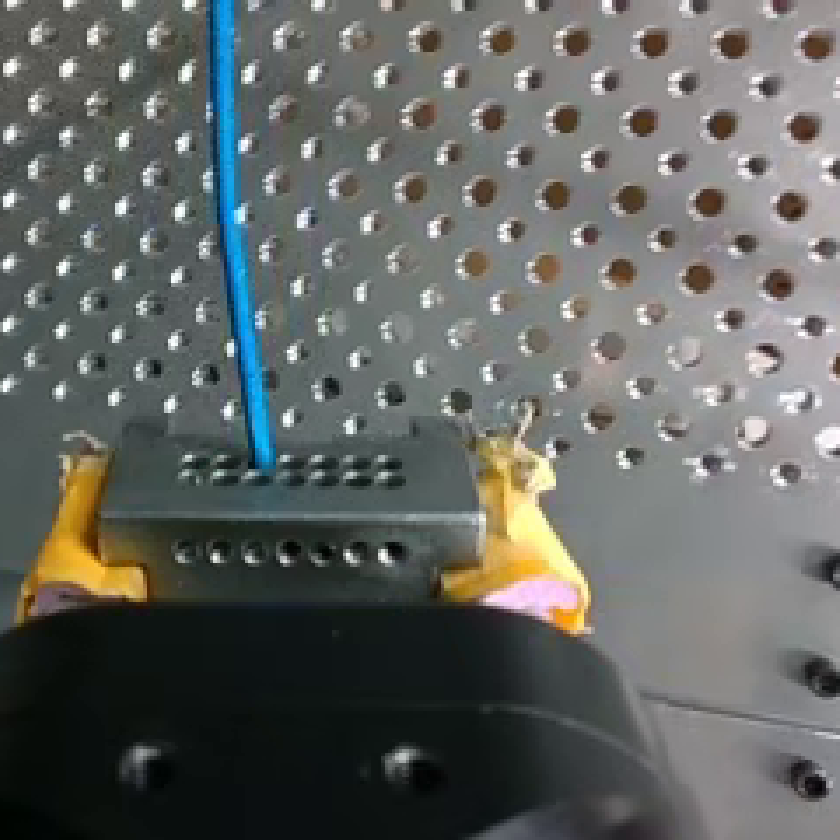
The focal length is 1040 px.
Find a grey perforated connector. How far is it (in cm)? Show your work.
Pixel: (285, 526)
Opposite edges: (103, 511), (481, 511)
Span in the image = 481 - 103 = 378 px
Real span ≈ 4.2 cm
Distance = focal length × real span / span in the image = 1040 × 4.2 / 378 = 11.6 cm
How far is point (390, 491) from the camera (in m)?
0.119
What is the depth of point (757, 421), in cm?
28.7
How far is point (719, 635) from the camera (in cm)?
29.9
